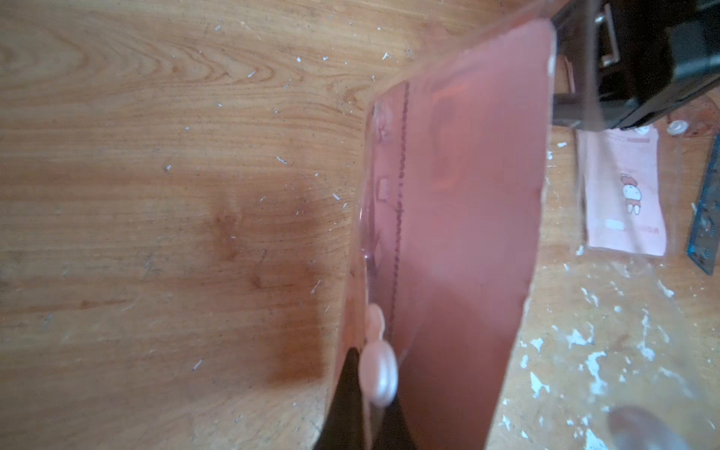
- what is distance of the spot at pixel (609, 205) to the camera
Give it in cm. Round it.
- 21 cm
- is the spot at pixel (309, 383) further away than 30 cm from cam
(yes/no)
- no
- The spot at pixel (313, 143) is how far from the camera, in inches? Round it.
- 6 in
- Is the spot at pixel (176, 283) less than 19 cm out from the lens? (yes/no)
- yes
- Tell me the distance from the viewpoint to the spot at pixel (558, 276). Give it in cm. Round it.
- 19 cm
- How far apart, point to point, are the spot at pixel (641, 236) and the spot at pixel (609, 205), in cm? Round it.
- 4 cm
